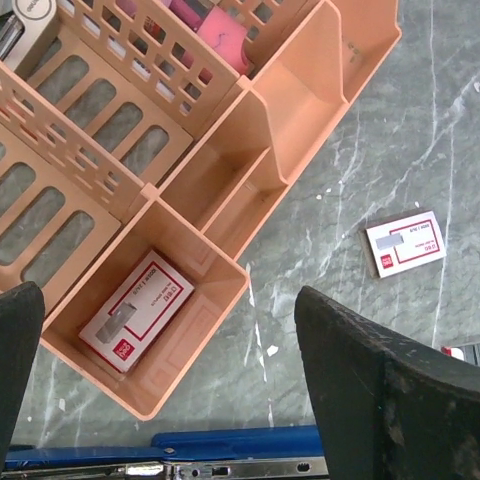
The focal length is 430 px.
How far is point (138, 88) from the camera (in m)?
0.297
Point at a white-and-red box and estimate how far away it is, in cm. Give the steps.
Pixel: (131, 319)
Endpoints: (100, 355), (174, 268)
Apparent size = √((174 − 100)² + (355 − 268)²) = 114 px
Real size ≈ 6.9 cm
Distance = focal length × real size ÷ apparent size = 430 × 6.9 ÷ 114 = 26.0 cm
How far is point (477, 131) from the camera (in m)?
0.387
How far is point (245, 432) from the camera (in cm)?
28.7
